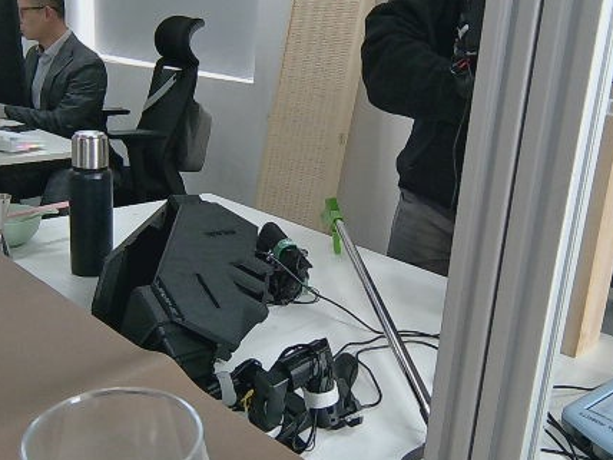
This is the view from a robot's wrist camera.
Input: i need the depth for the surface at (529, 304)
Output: approximately 35.7 cm
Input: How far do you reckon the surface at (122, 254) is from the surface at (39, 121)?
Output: approximately 190.7 cm
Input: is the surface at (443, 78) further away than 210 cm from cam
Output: no
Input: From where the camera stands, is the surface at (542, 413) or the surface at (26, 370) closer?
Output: the surface at (542, 413)
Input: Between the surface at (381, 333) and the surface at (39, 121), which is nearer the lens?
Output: the surface at (381, 333)
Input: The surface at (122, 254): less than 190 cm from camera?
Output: yes
